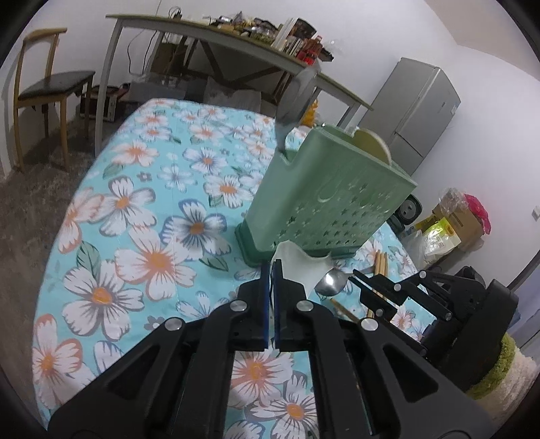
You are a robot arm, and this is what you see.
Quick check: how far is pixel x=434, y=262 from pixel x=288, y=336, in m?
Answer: They're about 1.786 meters apart.
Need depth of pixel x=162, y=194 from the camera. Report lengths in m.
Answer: The depth is 0.203 meters.
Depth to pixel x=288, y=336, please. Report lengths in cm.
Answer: Estimated at 6.3 centimeters.
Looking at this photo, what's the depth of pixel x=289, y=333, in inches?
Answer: Estimated at 2.5 inches.
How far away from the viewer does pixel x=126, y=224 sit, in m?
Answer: Maybe 0.155 meters.
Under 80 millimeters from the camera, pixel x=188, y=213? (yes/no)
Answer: no
